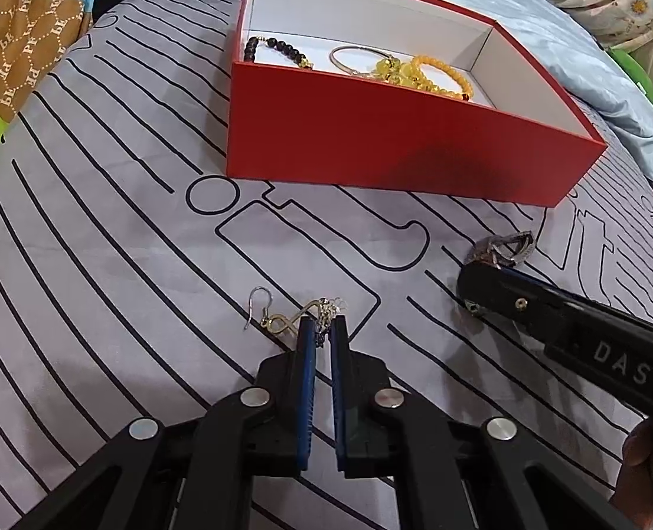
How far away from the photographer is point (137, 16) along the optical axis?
237mm

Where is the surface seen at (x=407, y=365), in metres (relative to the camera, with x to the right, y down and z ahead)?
(0.034, 0.043, 0.148)

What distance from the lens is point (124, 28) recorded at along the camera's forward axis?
0.223m

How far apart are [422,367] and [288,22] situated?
0.278 metres

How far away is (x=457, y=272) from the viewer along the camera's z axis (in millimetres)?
179

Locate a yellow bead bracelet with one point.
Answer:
[438,72]

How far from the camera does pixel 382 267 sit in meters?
0.169

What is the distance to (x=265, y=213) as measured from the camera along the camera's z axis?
0.168 metres

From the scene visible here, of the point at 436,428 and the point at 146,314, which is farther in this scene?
the point at 146,314

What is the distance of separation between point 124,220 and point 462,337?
0.165m

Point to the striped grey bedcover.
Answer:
(84,232)

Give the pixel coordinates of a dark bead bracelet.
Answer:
(270, 49)

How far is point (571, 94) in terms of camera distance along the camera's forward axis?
15.62 inches

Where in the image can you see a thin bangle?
[352, 59]

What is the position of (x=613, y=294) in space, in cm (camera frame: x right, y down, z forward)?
(20.8, 2.7, 20.4)

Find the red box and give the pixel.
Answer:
[398,143]

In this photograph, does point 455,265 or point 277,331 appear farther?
point 455,265

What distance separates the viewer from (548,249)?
20.6 cm

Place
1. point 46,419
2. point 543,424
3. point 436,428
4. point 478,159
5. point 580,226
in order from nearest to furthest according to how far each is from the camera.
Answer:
point 436,428 → point 46,419 → point 543,424 → point 478,159 → point 580,226

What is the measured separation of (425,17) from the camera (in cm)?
25.8

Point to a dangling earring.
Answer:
[291,322]

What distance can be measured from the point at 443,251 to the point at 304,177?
0.266 ft

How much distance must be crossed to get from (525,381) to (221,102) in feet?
0.761
